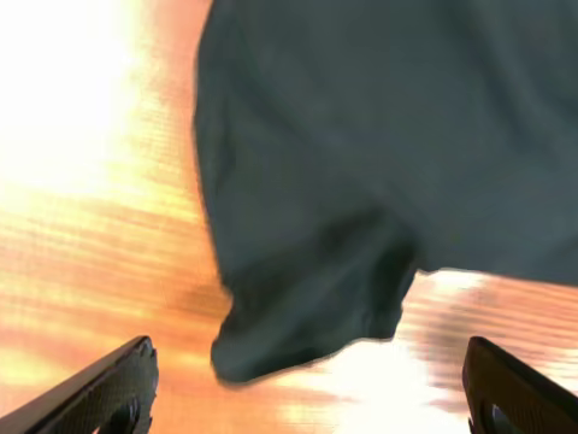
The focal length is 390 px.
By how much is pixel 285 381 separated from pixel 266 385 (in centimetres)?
1.4

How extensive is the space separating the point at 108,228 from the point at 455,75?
0.814 ft

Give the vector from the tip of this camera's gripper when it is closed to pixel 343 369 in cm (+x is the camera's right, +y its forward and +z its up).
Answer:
(3.6, 19.5, -8.0)

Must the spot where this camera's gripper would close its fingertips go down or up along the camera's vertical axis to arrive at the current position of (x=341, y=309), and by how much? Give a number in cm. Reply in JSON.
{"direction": "down", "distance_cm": 3.3}

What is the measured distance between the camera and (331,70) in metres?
0.25

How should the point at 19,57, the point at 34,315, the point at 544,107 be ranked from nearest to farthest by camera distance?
the point at 19,57 → the point at 34,315 → the point at 544,107

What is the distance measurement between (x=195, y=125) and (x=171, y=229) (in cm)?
6.4

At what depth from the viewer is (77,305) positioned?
0.24 meters

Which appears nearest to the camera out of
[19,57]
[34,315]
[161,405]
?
[19,57]

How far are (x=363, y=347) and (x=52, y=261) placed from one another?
0.701 ft

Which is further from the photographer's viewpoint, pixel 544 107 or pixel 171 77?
pixel 544 107

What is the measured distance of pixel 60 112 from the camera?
220mm

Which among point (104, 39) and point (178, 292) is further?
point (178, 292)

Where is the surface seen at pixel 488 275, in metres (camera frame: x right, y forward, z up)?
(0.161, 0.304, -0.047)

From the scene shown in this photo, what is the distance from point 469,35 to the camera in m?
0.26

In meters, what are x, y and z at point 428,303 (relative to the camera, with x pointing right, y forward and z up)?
(0.108, 0.296, -0.067)

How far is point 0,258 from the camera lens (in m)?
0.23

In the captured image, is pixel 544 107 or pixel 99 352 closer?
pixel 99 352

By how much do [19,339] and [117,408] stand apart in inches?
7.96

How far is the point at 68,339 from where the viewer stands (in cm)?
24.3

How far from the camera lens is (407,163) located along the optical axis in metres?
0.27

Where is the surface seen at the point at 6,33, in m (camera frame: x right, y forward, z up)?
(-0.144, 0.208, 0.094)

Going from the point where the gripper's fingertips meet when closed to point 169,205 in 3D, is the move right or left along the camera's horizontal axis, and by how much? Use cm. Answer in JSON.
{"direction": "left", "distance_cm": 7.7}

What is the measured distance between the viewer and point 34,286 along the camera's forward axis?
23.3 centimetres

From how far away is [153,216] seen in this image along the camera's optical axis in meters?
0.24

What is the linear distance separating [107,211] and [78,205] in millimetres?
15

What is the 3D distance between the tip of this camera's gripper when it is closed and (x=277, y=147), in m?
0.17
